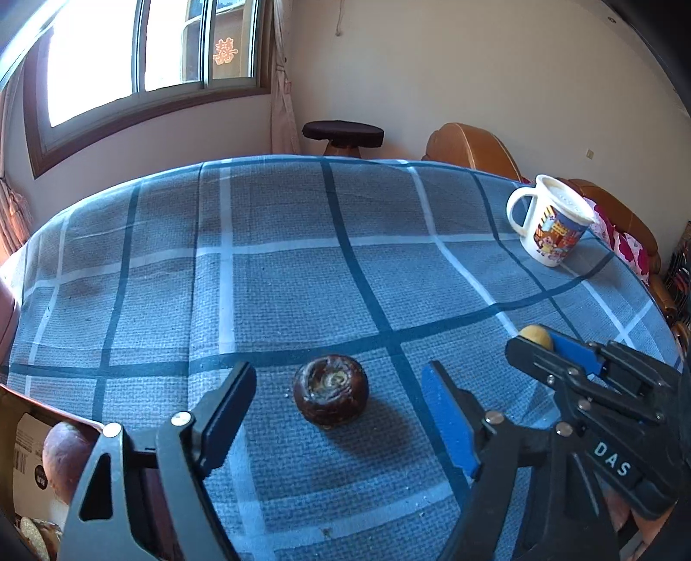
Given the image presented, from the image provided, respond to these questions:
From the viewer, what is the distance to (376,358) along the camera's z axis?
16.1 centimetres

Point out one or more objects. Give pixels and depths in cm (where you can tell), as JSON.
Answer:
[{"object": "dark brown round fruit", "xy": [331, 396], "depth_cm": 11.4}, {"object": "reddish fruit", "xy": [65, 460]}, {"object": "blue checked tablecloth", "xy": [302, 267], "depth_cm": 21.1}]

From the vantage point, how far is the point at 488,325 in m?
0.19

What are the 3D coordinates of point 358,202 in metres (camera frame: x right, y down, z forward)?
(0.020, -0.093, 0.254)

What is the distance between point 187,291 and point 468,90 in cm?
240.7

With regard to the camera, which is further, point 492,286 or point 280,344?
point 492,286

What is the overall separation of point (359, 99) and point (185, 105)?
1441 millimetres

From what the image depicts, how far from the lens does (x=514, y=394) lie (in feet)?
0.47

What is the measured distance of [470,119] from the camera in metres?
1.63

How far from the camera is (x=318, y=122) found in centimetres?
171.2

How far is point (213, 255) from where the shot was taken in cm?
20.1

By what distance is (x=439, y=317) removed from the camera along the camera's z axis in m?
0.19

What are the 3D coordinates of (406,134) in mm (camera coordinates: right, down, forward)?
(585, -1372, 1896)

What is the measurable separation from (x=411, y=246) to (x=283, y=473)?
0.22m

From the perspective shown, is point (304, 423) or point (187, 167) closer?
point (304, 423)

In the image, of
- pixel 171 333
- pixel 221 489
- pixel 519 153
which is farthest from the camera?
pixel 519 153

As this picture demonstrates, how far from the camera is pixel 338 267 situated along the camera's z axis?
0.714ft

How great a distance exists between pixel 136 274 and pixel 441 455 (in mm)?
262
